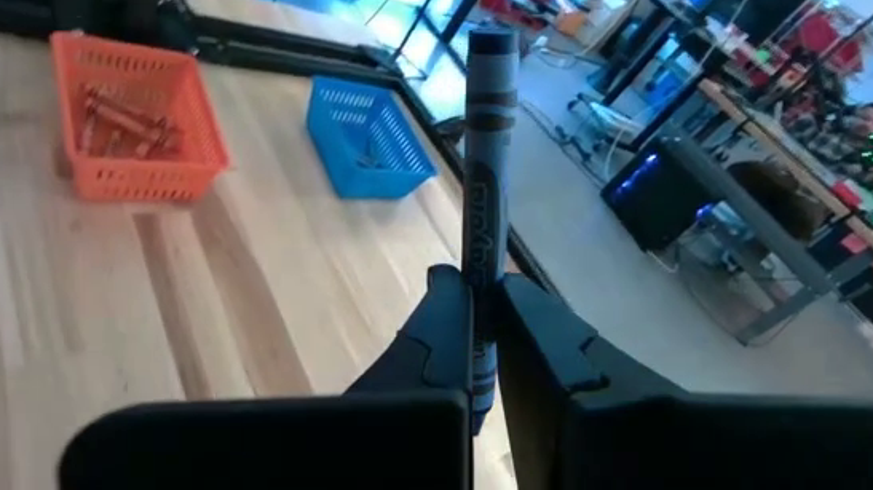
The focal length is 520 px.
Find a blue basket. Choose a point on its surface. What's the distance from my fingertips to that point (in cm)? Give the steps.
Where the fingertips would meet: pixel (494, 290), depth ≈ 10.9 cm
Blue basket: pixel (367, 139), depth ≈ 66.6 cm
Ahead = object depth - fingertip depth = 66.6 - 10.9 = 55.7 cm
Right of the fingertips ≈ -10.9 cm
Down from the fingertips ≈ -9.9 cm
Straight-line distance = sqrt(ahead^2 + right^2 + down^2) = sqrt(55.7^2 + (-10.9)^2 + (-9.9)^2) = 57.6 cm
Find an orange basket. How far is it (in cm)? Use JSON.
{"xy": [139, 117], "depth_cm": 46.7}
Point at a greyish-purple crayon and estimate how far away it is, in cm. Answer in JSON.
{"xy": [485, 155], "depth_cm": 9.0}
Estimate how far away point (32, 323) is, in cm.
32.3
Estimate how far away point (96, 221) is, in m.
0.393
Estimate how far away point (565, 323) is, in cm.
7.8
